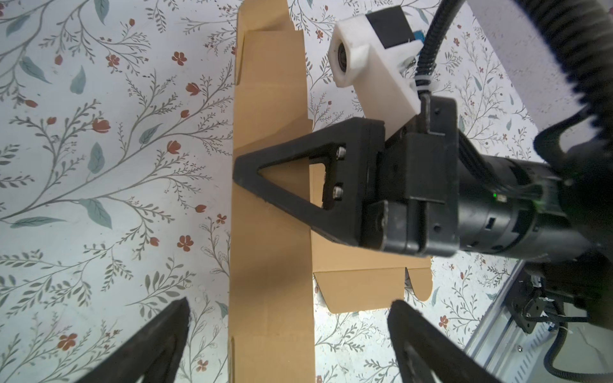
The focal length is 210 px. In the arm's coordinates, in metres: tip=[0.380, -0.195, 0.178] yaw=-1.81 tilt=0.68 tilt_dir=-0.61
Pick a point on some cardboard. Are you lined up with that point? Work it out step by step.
Cardboard: at (360, 277)
Spot straight below the gripper: (274, 288)
Error right in the picture ≈ 0.138 m
Error up in the picture ≈ -0.026 m, after correcting for the viewing angle (in raw pixels, the point is above the landing spot)
Picture right, in the arm's axes = (cos(yaw), sin(yaw)) = (cos(-1.81), sin(-1.81)) = (-0.237, -0.972)
Picture up, in the arm's axes = (-sin(yaw), cos(yaw)) = (0.972, -0.237)
Move = error right × picture right + error up × picture up = 0.138 × (-0.237, -0.972) + (-0.026) × (0.972, -0.237) = (-0.058, -0.128) m
Goal = tip + move = (0.380, -0.195) + (-0.058, -0.128) = (0.322, -0.323) m
Length of the move = √((-0.058)² + (-0.128)²) = 0.141 m
Lined up (within 0.02 m)? 0.141 ≥ 0.02, so no
